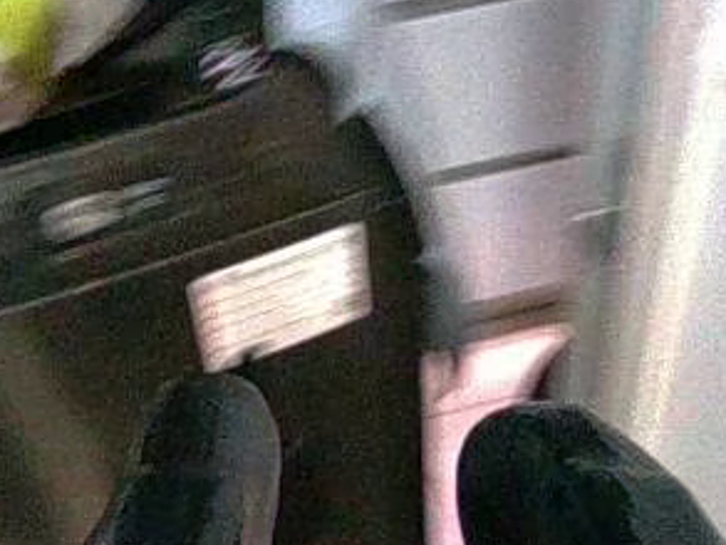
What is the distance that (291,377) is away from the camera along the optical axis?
38.2cm

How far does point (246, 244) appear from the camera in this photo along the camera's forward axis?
13.67 inches

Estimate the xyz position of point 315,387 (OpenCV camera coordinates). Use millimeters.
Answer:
(-19, 45, 390)

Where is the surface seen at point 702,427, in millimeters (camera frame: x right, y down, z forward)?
(115, 53, 346)

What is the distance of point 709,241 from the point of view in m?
0.318

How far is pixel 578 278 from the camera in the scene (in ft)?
1.186

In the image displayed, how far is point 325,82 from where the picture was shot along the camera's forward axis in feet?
1.133

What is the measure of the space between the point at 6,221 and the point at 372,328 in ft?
0.464

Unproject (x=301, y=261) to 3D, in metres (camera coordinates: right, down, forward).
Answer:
(-0.023, -0.004, 0.358)

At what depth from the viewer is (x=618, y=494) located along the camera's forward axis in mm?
76

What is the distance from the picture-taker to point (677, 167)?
313 mm

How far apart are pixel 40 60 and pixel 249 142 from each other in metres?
0.106

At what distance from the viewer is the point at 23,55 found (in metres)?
0.372

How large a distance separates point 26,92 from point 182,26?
0.223 feet

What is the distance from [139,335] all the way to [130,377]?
1.9 cm

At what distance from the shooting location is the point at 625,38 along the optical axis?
301 mm

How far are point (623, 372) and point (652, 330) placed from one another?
0.020m

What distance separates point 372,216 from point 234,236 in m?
0.052
